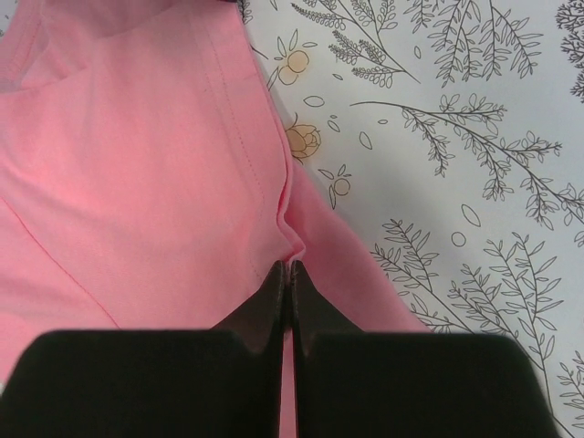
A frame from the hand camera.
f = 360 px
Find the depth of point column 500, row 307.
Answer:
149 millimetres
Give me the range from the camera to point column 423, row 305.
Answer:
156 millimetres
What's the depth of point column 386, row 204 in this frame?
Answer:
160 millimetres
how far away is point column 163, row 266 from the camera in this shot
Answer:
176 millimetres
point column 248, row 334 further than 100 millimetres from cam
True or false?
Answer:
false
distance point column 202, row 33 and point column 248, row 334
Answer:
157 millimetres
Range to point column 31, row 292?
Answer:
185 millimetres
